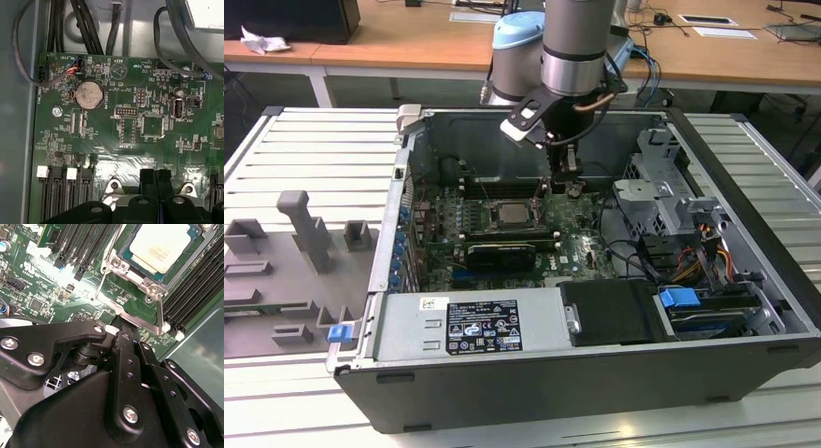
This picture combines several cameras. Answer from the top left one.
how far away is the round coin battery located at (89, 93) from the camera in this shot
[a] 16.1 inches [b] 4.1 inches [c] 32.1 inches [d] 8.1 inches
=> d
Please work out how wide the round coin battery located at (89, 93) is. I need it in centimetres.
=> 2.2 centimetres
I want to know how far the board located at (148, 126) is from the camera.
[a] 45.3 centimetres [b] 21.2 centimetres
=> b
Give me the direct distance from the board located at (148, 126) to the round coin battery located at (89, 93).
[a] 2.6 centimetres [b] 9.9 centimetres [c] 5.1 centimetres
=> c
